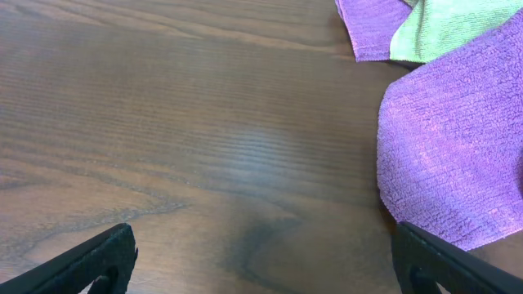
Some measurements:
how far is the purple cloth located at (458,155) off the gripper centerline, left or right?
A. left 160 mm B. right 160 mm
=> B
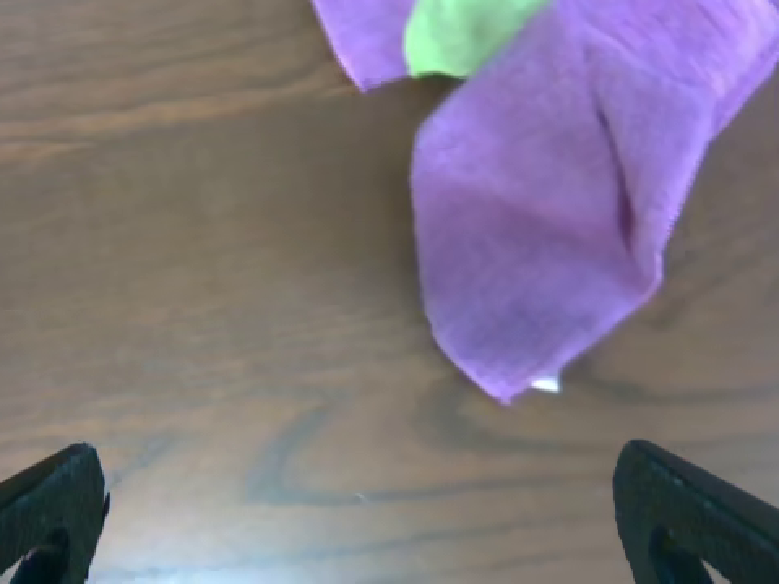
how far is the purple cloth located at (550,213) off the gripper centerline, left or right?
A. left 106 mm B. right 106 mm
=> B
